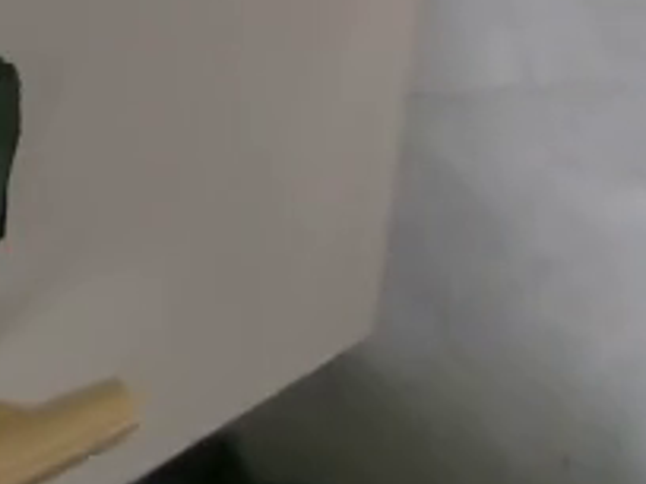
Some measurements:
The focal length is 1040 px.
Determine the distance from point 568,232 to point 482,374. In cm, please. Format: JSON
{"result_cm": 11.6}
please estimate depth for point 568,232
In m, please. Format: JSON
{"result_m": 0.728}
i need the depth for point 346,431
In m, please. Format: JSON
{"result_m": 0.765}
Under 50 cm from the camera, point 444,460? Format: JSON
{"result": false}
